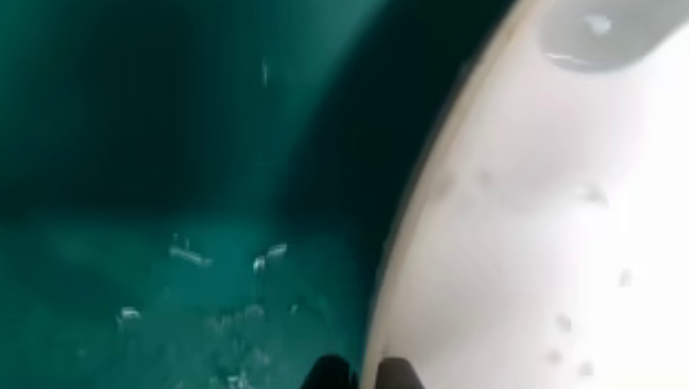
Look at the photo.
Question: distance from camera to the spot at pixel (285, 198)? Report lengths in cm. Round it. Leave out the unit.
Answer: 12

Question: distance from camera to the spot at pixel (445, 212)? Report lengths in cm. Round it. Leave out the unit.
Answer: 11

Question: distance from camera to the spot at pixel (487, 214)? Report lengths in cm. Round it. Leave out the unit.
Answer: 11

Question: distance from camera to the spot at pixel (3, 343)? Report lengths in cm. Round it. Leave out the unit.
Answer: 12

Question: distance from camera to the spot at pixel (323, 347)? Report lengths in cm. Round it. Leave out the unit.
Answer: 13

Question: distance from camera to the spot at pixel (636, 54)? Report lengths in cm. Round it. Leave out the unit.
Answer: 11

